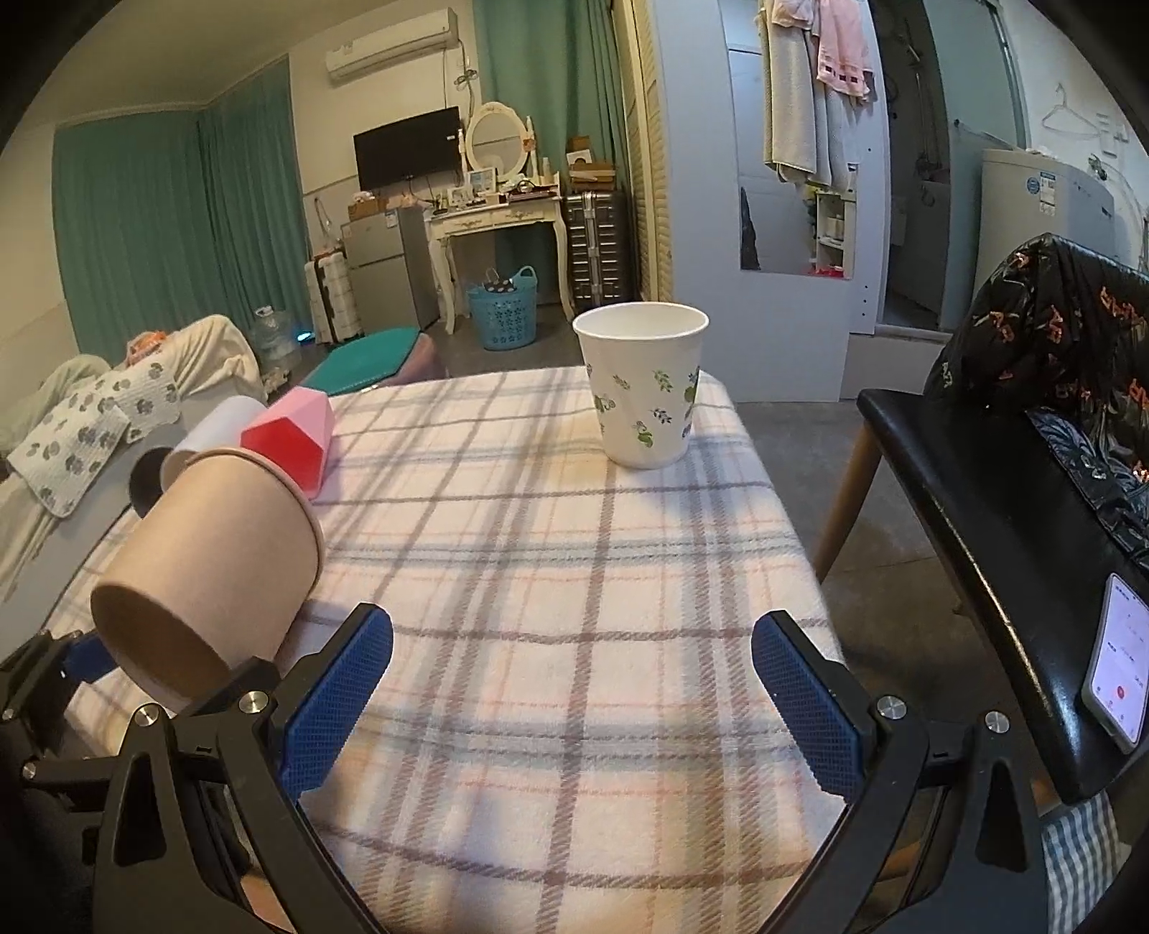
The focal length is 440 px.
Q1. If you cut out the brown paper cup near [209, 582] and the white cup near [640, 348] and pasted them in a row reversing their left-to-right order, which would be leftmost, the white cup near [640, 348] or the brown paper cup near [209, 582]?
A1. The white cup.

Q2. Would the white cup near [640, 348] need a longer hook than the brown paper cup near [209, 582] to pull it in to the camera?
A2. Yes.

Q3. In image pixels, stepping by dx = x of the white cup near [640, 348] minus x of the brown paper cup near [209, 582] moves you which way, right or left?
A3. Right.

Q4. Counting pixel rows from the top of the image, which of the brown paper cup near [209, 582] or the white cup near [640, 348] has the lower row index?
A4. The white cup.

